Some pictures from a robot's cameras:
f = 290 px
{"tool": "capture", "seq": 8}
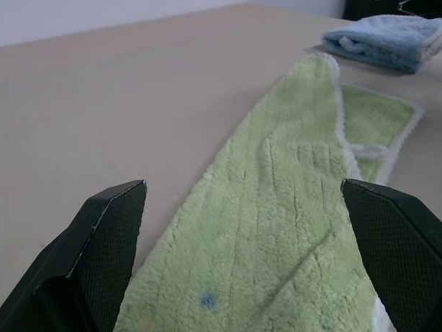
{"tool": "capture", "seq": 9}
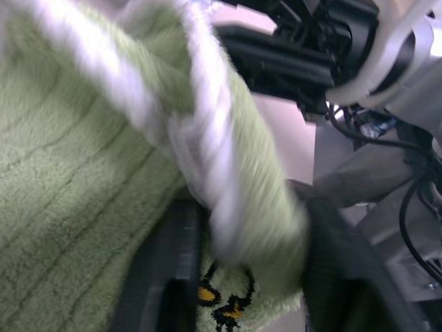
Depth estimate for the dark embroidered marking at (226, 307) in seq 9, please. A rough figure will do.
roughly 7cm
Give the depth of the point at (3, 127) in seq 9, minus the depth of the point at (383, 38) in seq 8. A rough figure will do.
-33cm
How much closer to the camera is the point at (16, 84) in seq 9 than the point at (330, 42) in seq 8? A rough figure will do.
39cm
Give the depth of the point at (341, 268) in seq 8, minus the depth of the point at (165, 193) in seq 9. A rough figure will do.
7cm
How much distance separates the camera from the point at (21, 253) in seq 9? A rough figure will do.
roughly 7cm
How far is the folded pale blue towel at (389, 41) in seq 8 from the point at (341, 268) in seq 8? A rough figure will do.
roughly 39cm
